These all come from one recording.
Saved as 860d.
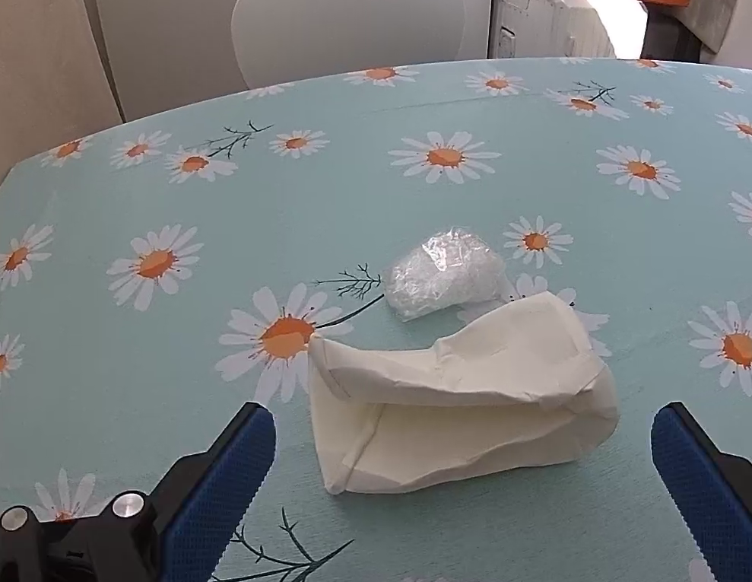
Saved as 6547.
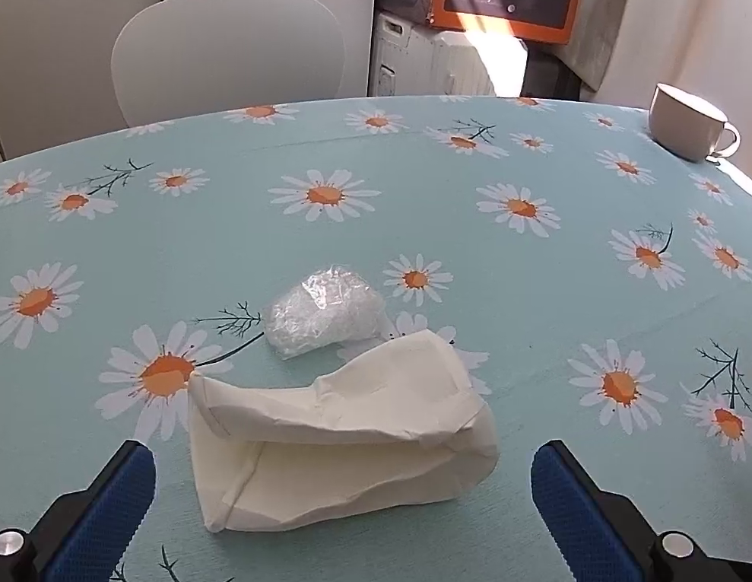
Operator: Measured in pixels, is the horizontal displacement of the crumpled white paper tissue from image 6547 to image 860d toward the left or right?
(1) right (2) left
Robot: (1)
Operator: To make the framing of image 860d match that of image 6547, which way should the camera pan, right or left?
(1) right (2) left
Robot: (1)
